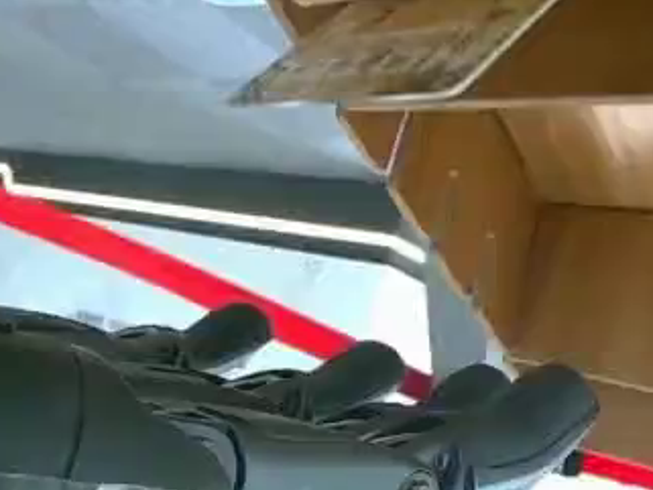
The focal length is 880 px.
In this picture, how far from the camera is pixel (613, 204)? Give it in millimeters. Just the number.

266

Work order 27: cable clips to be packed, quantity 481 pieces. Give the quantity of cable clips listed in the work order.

481 pieces

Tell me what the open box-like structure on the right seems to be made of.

It seems to be made of wood or a brown wood-like board.

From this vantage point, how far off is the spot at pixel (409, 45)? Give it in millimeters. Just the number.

149

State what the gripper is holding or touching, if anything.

Nothing that can be seen.

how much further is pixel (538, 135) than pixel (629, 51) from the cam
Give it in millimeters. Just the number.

92

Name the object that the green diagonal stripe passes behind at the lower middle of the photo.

The stripe is red; it passes behind the robot's fingers.

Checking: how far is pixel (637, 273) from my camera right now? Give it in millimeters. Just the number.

256

